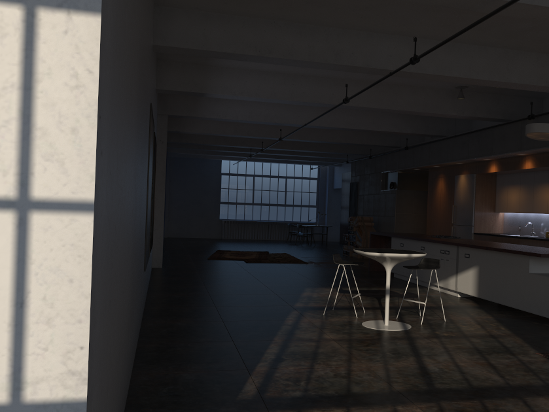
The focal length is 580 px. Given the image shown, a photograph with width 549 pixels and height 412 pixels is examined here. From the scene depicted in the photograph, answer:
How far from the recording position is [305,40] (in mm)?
7932

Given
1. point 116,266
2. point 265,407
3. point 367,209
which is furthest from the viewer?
point 367,209

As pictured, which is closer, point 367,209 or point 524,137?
point 524,137

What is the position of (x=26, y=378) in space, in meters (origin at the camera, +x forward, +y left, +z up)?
(1.84, 0.76, -0.53)

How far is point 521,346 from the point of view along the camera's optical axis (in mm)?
6226

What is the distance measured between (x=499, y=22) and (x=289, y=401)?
5.68 m

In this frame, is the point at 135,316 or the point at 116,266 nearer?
the point at 116,266

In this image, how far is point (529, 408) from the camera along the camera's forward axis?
4.18 meters

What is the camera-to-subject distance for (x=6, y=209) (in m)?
1.83

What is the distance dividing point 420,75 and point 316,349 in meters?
4.54

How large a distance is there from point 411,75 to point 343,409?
18.7ft

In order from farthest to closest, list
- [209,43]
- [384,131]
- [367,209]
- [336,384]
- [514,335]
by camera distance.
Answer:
[367,209]
[384,131]
[209,43]
[514,335]
[336,384]

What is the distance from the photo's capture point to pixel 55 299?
1.85m

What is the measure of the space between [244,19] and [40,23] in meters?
6.24

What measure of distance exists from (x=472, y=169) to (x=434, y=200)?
6.75ft

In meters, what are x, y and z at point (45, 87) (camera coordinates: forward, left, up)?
(1.85, 0.70, 0.36)

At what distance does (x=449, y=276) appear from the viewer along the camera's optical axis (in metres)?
10.2

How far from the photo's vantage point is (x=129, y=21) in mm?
3138

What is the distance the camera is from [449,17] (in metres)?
7.33

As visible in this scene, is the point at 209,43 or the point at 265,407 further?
the point at 209,43

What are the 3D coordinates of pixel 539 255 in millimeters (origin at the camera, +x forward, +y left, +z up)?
(7485, -3537, -660)

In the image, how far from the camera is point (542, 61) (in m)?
8.62

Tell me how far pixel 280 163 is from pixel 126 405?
21.7 meters
